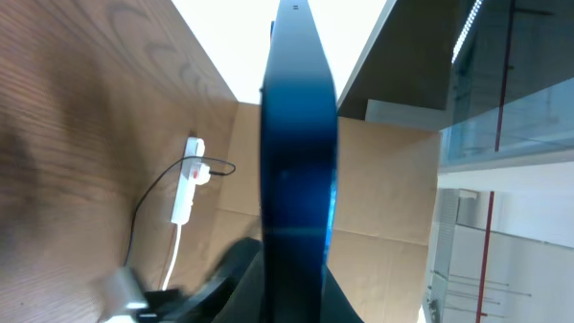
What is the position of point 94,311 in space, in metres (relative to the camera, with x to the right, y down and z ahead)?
(-0.295, 0.231, 0.480)

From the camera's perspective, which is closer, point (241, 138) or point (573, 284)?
point (241, 138)

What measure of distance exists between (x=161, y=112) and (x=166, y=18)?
0.540ft

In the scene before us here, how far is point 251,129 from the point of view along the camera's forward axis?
3.843 feet

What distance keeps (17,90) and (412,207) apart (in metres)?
1.084

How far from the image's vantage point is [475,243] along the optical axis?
10.062ft

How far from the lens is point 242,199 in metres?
1.148

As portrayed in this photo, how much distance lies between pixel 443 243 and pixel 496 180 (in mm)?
1183

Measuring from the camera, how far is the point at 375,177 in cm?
111.2

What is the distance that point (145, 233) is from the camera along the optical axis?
1.981 feet

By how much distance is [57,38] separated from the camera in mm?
320

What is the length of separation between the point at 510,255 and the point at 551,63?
1.810 m

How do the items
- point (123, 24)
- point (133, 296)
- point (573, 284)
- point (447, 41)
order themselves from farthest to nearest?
point (573, 284) > point (447, 41) > point (123, 24) > point (133, 296)

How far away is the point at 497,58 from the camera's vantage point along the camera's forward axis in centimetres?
297.9

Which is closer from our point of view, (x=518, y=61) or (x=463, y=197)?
(x=518, y=61)

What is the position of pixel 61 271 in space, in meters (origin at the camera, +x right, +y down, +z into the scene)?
(-0.282, 0.138, 0.391)

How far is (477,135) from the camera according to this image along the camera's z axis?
3.240 meters

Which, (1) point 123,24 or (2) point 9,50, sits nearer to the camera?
(2) point 9,50

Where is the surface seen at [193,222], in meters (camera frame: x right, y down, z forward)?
(-0.268, 0.175, 0.894)

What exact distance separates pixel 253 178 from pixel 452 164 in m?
2.443

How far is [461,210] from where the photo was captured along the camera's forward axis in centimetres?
329.6

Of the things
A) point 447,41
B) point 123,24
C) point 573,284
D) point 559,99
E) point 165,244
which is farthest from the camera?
point 573,284

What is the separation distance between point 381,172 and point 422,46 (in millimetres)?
444
